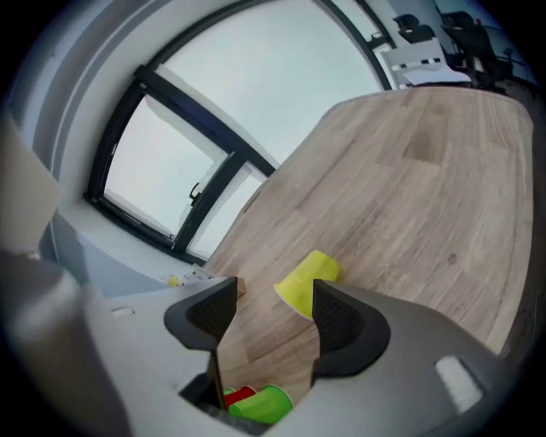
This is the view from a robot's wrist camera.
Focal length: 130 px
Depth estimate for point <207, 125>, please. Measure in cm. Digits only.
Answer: 56.6
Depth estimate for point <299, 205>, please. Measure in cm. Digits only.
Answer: 32.3
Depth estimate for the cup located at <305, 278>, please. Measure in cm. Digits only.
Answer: 14.8
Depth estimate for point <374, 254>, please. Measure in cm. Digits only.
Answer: 14.7
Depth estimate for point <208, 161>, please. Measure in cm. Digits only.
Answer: 75.1
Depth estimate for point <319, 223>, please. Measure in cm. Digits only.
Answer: 24.9
